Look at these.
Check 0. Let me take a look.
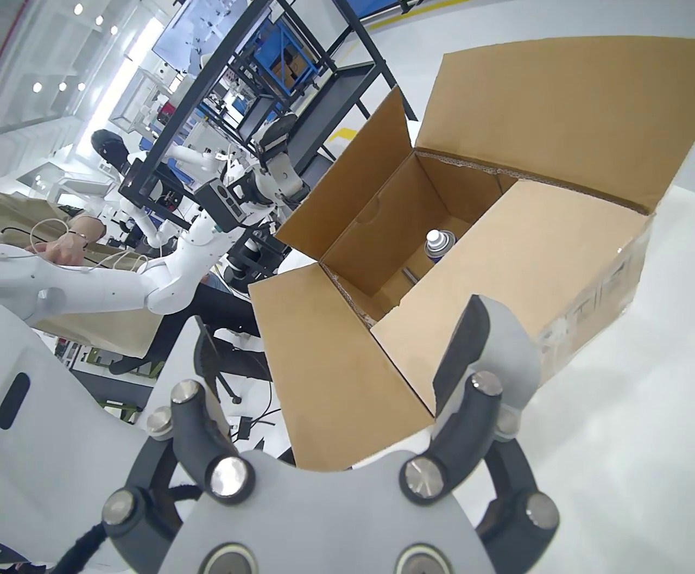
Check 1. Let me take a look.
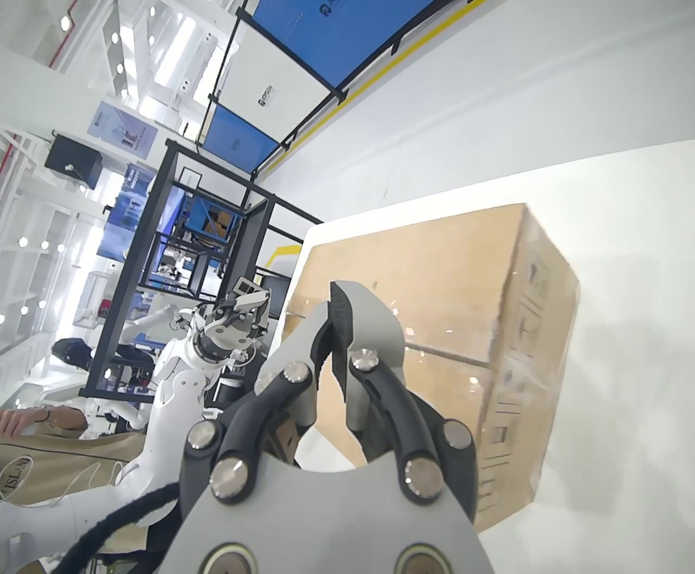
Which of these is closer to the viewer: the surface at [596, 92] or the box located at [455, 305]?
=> The box located at [455, 305]
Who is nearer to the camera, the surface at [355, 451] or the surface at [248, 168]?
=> The surface at [355, 451]
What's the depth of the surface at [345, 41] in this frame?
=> Roughly 2077 mm
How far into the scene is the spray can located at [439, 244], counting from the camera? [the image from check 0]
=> Roughly 352 mm
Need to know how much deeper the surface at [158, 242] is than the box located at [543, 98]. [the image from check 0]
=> Roughly 1422 mm
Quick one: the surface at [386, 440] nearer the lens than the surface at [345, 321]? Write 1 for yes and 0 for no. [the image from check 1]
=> 1
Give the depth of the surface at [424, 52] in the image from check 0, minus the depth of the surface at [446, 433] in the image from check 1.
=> 1999 mm
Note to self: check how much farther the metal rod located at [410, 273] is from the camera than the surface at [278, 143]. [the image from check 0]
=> Roughly 134 mm
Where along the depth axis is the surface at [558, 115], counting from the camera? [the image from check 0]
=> Roughly 218 mm
